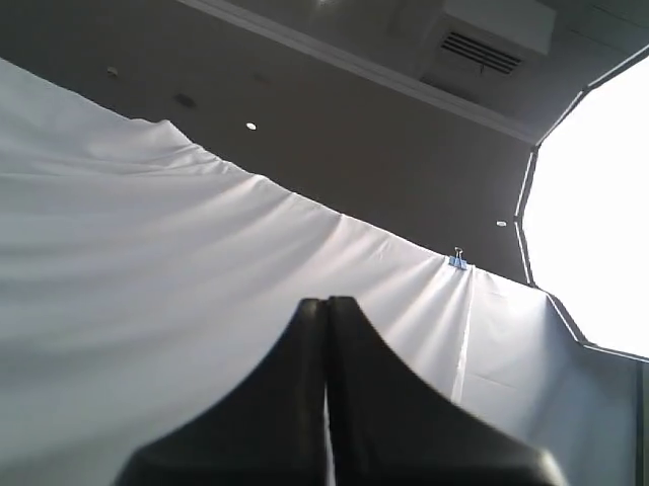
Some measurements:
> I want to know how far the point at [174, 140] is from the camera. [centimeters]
125.6 centimeters
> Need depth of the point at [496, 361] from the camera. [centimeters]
123.7 centimeters
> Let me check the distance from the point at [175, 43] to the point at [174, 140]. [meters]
2.624 meters
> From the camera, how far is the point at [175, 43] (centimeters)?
356.2 centimeters
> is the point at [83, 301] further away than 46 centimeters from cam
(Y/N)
Y
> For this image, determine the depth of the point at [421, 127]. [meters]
3.632 meters
